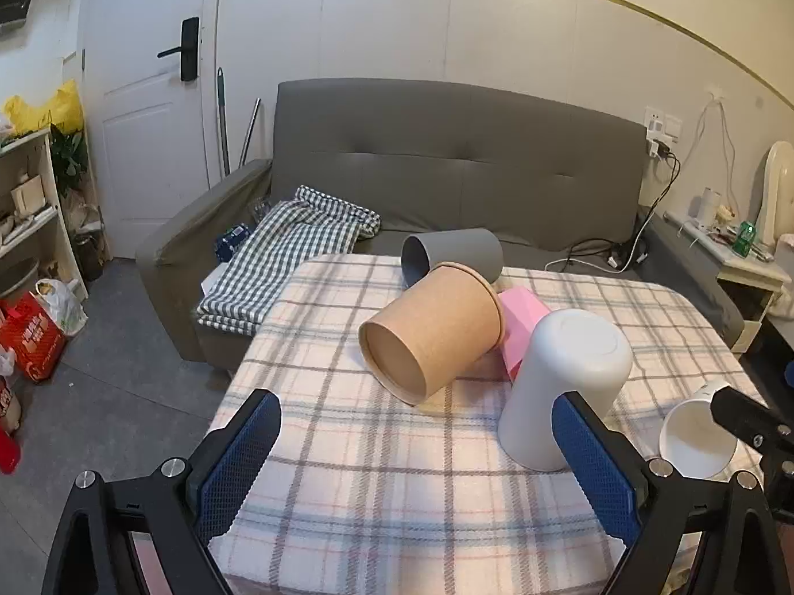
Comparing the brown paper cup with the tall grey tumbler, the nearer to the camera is the brown paper cup.
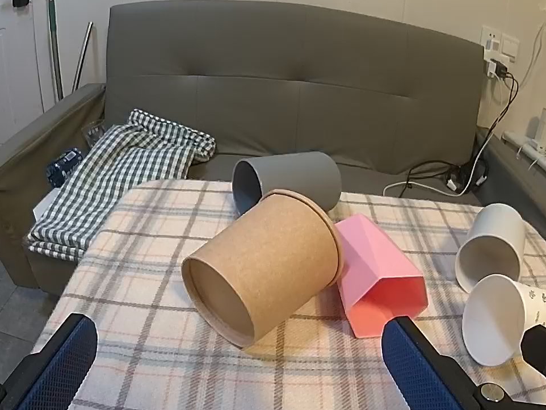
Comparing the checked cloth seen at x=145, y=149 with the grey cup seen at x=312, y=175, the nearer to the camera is the grey cup.
